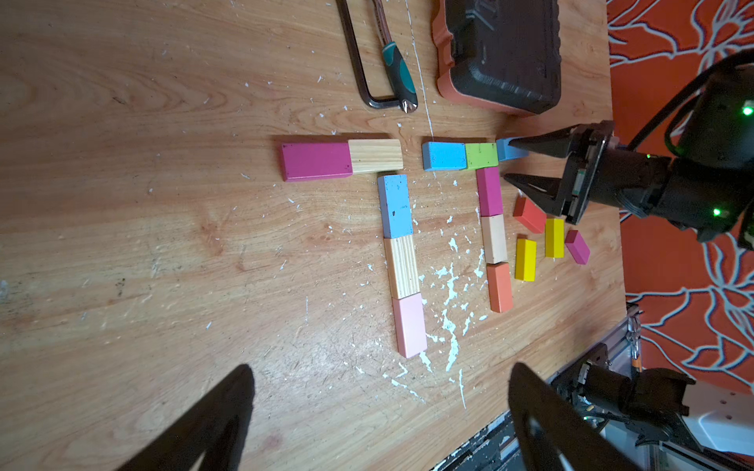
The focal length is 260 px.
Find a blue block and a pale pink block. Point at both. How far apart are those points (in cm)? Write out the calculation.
Blue block: at (391, 183), depth: about 26.9 cm
Pale pink block: at (409, 306), depth: about 28.1 cm
Offset in the image plane: about 12.2 cm
Depth offset = 28.1 - 26.9 = 1.2 cm
Distance = sqrt(offset in the image plane^2 + depth offset^2) = sqrt(12.2^2 + 1.2^2) = 12.3 cm
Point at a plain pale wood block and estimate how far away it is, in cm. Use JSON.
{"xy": [375, 154], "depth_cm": 26.0}
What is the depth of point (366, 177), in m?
0.27
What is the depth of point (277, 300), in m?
0.23
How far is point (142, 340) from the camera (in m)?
0.18
